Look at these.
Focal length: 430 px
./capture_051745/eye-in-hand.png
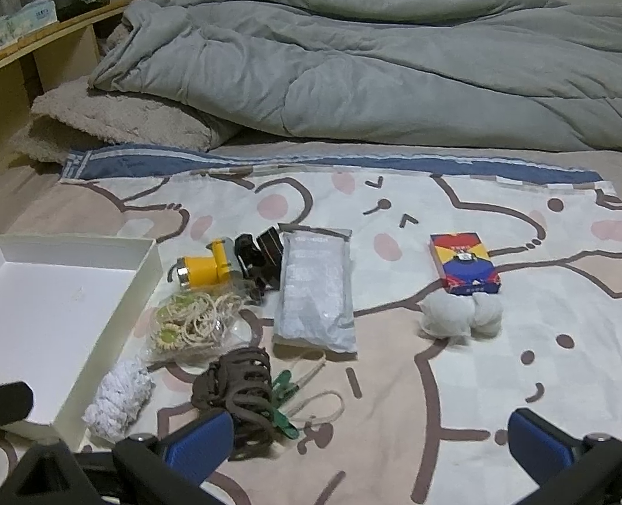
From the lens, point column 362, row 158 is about 682 millimeters away.
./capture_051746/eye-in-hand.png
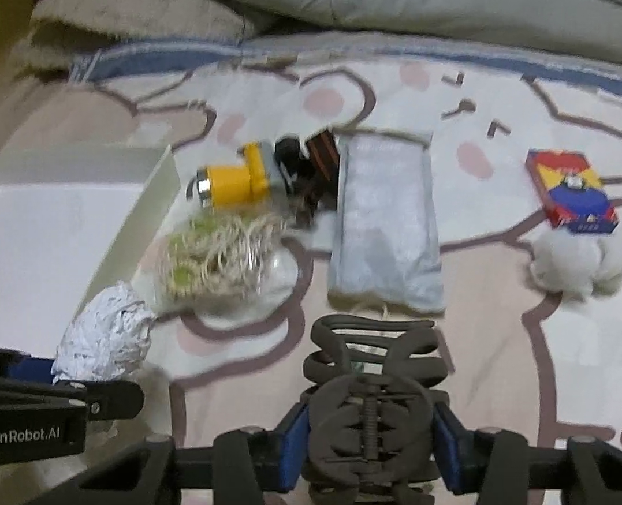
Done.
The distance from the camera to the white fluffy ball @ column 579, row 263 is 246 millimeters.
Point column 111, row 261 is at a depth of 316 millimeters.
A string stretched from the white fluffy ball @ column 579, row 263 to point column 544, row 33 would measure 452 millimeters.
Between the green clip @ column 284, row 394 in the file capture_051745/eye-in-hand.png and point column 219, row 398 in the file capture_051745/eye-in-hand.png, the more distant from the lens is the green clip @ column 284, row 394 in the file capture_051745/eye-in-hand.png.
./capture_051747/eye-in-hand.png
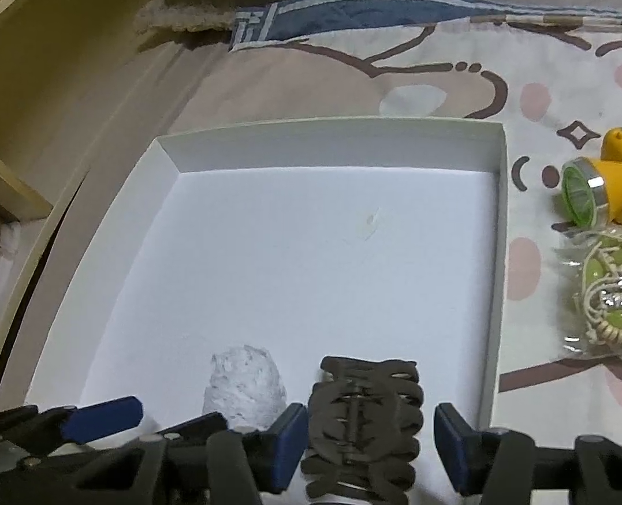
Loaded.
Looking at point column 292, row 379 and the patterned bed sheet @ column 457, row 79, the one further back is the patterned bed sheet @ column 457, row 79.
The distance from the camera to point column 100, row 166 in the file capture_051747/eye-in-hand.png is 541 millimeters.
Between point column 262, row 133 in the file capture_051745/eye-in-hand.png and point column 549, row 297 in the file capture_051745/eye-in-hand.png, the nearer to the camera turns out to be point column 549, row 297 in the file capture_051745/eye-in-hand.png.
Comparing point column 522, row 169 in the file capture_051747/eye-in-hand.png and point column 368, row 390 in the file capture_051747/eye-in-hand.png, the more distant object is point column 522, row 169 in the file capture_051747/eye-in-hand.png.
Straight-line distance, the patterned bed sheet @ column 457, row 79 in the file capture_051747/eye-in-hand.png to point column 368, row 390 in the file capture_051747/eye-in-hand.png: 308 millimeters.
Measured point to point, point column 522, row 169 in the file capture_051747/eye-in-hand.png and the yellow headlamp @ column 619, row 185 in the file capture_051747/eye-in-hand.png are 89 millimeters apart.
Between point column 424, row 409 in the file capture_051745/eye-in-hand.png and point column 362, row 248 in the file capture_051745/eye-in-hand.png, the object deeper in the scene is point column 362, row 248 in the file capture_051745/eye-in-hand.png.
